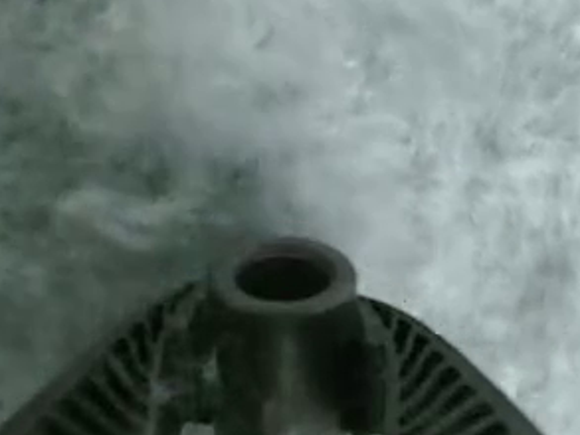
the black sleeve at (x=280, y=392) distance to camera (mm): 104
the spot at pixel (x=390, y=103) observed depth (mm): 148
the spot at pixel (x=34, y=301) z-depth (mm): 138
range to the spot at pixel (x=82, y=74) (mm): 145
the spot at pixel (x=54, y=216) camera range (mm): 141
